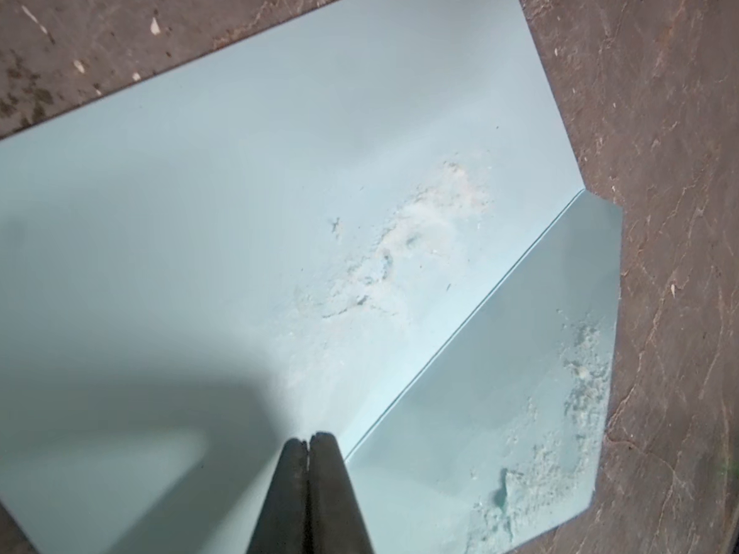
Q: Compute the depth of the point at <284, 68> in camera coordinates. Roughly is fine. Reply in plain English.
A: It's about 11 centimetres away.
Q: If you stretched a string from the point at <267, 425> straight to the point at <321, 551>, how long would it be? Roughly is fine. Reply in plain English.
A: approx 4 centimetres
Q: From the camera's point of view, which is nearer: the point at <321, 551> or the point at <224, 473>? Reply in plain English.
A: The point at <321, 551> is closer.
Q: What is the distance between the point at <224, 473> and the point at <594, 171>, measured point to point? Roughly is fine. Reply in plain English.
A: About 20 centimetres, straight-line.
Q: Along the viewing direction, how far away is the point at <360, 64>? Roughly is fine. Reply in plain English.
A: 13 centimetres from the camera.
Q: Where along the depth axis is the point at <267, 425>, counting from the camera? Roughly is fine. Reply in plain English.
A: The camera is 11 centimetres from the point at <267, 425>.
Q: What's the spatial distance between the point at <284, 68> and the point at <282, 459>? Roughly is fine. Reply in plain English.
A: They're about 9 centimetres apart.
